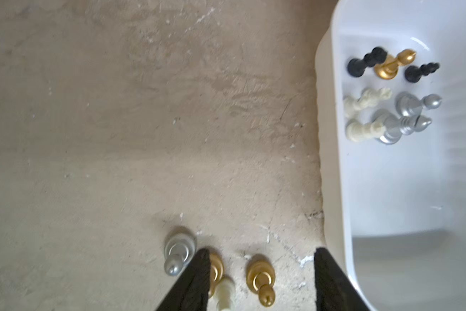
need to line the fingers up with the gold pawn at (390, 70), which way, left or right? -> Right.
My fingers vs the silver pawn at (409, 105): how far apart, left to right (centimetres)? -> Right by 14.5 centimetres.
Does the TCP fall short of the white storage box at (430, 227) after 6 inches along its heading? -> No.
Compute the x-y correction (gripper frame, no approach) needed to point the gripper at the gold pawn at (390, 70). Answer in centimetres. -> Right by 12.4 centimetres / up by 2.7 centimetres.
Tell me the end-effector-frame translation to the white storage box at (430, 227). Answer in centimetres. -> Right by 16.9 centimetres / down by 11.0 centimetres / forward by 11.3 centimetres.
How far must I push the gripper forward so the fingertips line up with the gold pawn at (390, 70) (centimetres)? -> 17.4 centimetres.
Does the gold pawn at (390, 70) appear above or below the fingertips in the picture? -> Above.
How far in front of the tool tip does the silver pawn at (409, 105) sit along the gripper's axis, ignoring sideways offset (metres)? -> 0.162 metres.
